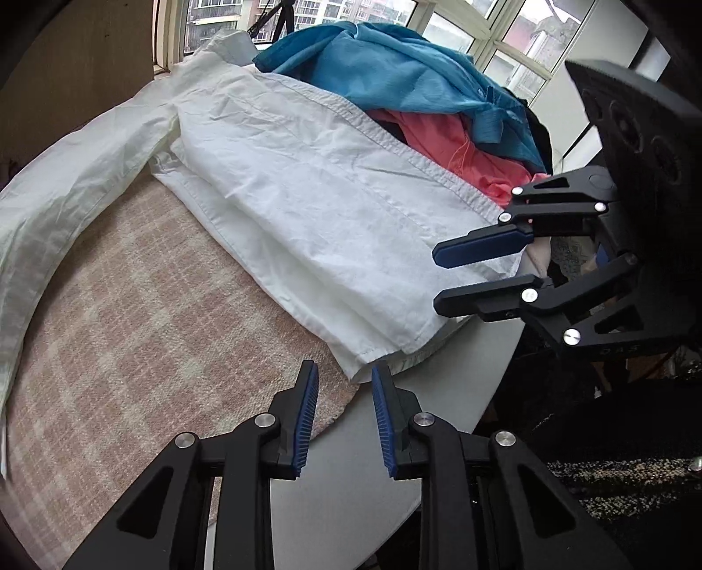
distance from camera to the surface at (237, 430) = 67 mm
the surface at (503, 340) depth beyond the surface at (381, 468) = 56 mm
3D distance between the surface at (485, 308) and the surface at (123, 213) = 236 mm
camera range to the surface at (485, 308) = 103 mm
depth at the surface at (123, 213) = 143 mm
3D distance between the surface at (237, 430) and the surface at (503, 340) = 185 mm
